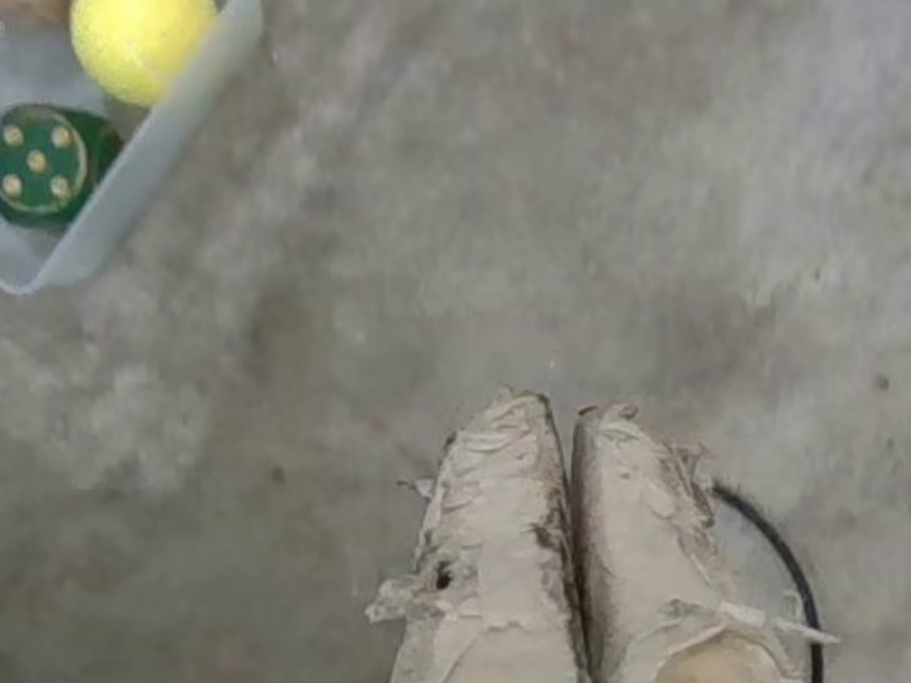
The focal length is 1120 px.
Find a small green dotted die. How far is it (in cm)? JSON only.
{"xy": [54, 148], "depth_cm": 50.0}
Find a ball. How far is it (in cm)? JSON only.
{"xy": [140, 18], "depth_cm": 48.9}
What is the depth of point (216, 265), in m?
0.56
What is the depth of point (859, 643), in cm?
56.1
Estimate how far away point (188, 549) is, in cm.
57.1
